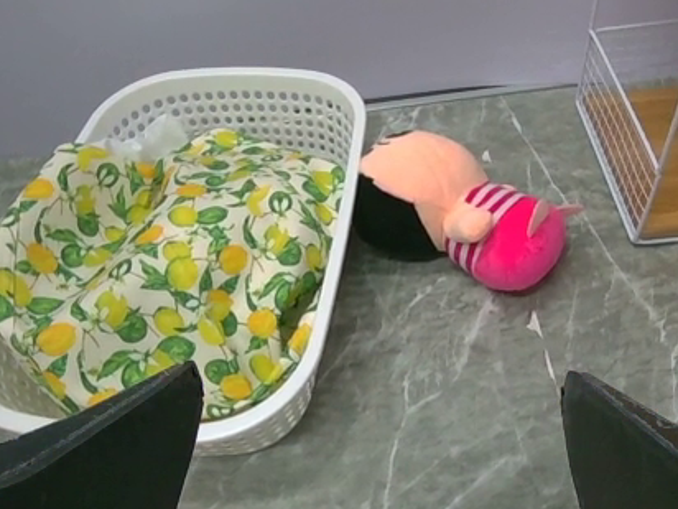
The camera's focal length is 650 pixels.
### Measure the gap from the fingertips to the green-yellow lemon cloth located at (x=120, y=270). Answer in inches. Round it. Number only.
14

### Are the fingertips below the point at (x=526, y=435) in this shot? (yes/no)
No.

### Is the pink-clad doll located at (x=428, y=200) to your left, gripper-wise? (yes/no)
No.

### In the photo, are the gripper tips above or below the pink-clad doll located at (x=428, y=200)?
Below.

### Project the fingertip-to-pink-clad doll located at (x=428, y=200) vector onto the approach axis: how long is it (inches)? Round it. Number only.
11

